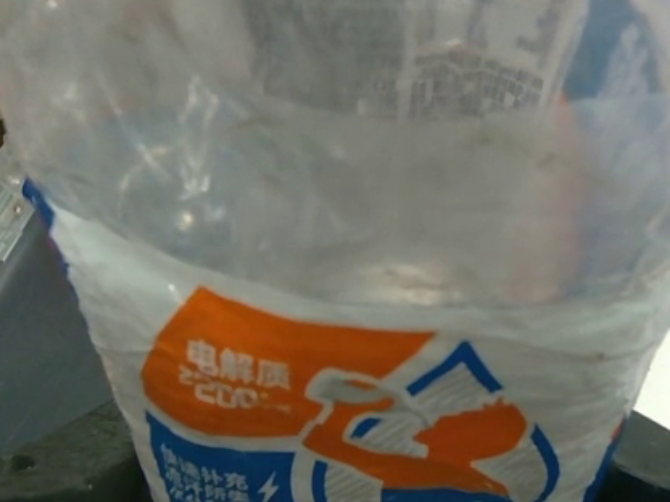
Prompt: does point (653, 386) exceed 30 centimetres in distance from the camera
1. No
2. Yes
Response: 2

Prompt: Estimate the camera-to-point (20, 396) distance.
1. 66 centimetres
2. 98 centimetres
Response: 1

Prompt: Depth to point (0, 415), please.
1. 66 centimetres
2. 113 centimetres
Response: 1

